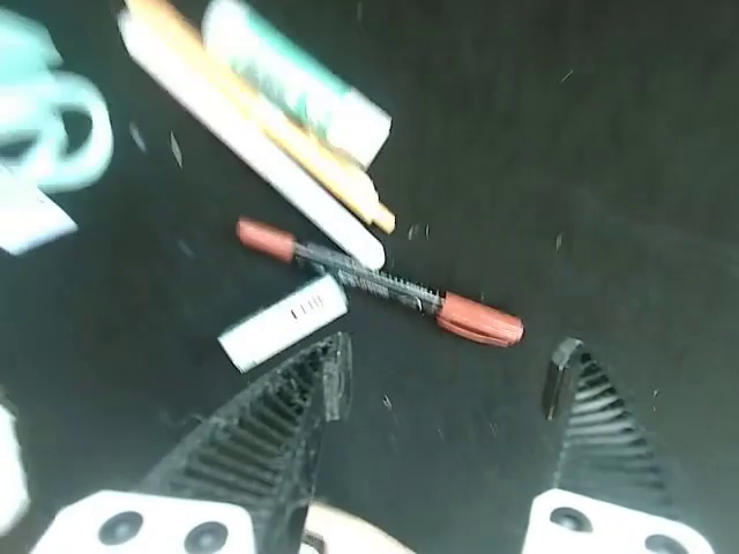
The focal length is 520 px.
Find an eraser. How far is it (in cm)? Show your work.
Location: (284, 322)
Endpoints: (228, 356), (342, 289)
Apparent size = √((342 − 228)² + (356 − 289)²) = 132 px
Real size ≈ 6.3 cm
Distance = focal length × real size ÷ apparent size = 520 × 6.3 ÷ 132 = 24.8 cm
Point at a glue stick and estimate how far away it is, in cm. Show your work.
Location: (293, 80)
Endpoints: (275, 103), (311, 56)
Apparent size = √((311 − 275)² + (103 − 56)²) = 59 px
Real size ≈ 2.9 cm
Distance = focal length × real size ÷ apparent size = 520 × 2.9 ÷ 59 = 25.6 cm
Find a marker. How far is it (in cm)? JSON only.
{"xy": [375, 284], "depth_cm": 26.1}
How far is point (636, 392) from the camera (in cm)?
27.4
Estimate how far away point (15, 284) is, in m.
0.26
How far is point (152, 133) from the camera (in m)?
0.25
